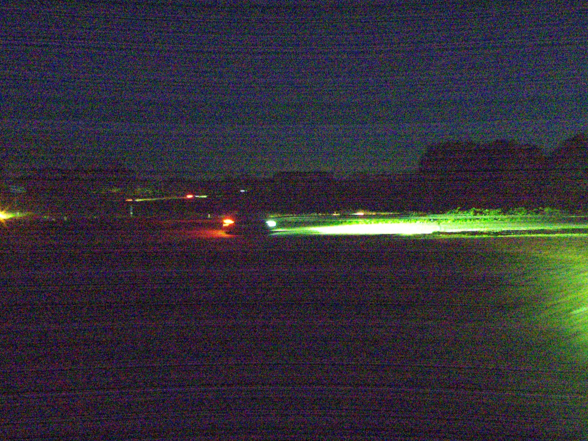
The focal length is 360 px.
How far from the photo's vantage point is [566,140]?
261ft

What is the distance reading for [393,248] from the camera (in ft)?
68.2

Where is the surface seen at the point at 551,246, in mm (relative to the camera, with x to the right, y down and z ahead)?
(15336, 1458, 21659)

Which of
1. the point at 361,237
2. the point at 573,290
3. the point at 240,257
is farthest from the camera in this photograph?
the point at 361,237

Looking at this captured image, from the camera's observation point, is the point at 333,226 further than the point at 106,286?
Yes

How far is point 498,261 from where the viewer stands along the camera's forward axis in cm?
1471

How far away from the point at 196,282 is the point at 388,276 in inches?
220

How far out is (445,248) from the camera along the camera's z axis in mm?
20499

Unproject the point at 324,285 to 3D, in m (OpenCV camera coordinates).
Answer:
(0.78, 1.63, 9.40)

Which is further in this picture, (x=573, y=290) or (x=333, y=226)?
(x=333, y=226)

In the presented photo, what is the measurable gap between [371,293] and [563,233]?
32091 millimetres

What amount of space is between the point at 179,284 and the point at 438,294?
6526mm

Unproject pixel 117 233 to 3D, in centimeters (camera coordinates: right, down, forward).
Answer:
(-1579, 114, 3220)

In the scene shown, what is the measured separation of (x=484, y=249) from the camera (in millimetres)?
19843

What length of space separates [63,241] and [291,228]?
65.5 feet

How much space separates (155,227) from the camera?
121 ft

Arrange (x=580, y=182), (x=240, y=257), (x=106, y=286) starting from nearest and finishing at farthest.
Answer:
(x=106, y=286) → (x=240, y=257) → (x=580, y=182)

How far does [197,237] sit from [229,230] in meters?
3.47

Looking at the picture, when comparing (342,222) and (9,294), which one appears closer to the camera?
(9,294)

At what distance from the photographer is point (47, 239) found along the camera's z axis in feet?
93.4

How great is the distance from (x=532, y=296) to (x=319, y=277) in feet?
16.8

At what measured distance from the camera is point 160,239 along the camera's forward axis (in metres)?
28.5

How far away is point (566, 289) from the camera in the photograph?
28.0ft
